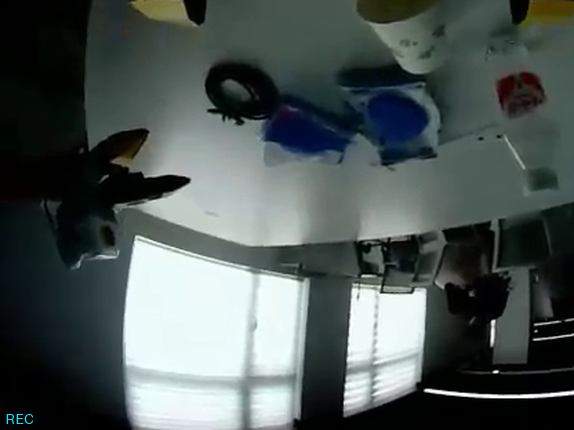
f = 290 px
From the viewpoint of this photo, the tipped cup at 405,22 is 17.2cm away.
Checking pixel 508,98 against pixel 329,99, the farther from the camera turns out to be pixel 329,99.
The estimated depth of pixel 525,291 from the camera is 372.7cm.
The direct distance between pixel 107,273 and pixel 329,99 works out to 200.0cm.
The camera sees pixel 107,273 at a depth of 173.9cm.
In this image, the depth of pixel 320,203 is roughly 78.7cm.
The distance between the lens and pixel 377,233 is 106.8cm.
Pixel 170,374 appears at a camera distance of 189.9cm.
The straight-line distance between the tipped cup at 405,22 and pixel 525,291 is 553.5cm.
